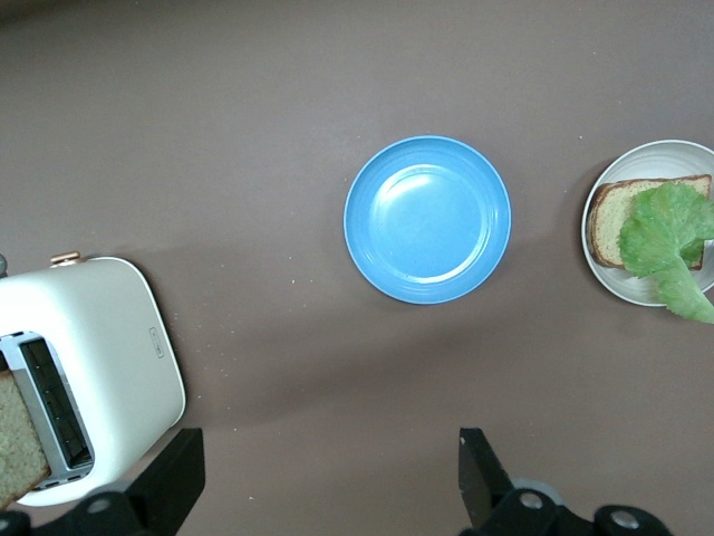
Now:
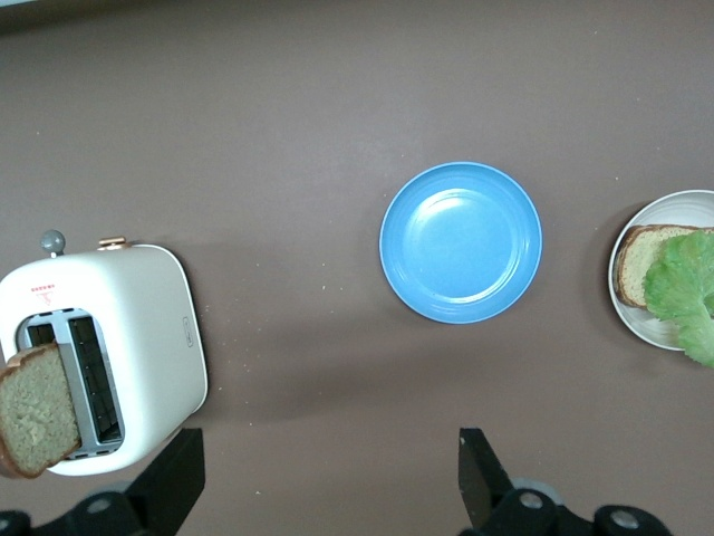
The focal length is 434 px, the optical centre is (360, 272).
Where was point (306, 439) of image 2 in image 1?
[293, 438]
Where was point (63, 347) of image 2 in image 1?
[17, 374]
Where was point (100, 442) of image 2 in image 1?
[71, 468]
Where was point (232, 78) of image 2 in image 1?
[172, 74]
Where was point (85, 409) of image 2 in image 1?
[49, 435]
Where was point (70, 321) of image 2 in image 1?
[22, 345]
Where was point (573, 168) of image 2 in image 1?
[536, 131]
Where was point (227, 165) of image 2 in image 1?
[178, 166]
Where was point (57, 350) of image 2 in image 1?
[11, 377]
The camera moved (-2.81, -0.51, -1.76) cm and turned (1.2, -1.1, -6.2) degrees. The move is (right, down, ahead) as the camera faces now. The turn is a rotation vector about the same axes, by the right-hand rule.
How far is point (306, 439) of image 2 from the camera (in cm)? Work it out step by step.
In image 1: (293, 438)
Lens distortion: small
Corrected for the turn = (293, 438) rotated by (-1.2, 1.1, 6.2) degrees = (283, 440)
Parallax in x = 283 − 306 = -23 px
Pixels from centre = 283 − 360 = -77 px
Depth = (focal length × move right − pixels from centre × move ahead) / parallax = (434 × (-2.81) − (-77) × (-1.76)) / (-23) = (-1219.54 − 135.52) / (-23) = -1355.06 / (-23) = 58.9 cm
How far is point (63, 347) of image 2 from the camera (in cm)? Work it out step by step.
In image 1: (17, 374)
Lens distortion: small
Corrected for the turn = (17, 374) rotated by (-1.2, 1.1, 6.2) degrees = (20, 345)
Parallax in x = 20 − 63 = -43 px
Pixels from centre = 20 − 360 = -340 px
Depth = (focal length × move right − pixels from centre × move ahead) / parallax = (434 × (-2.81) − (-340) × (-1.76)) / (-43) = (-1219.54 − 598.4) / (-43) = -1817.94 / (-43) = 42.3 cm
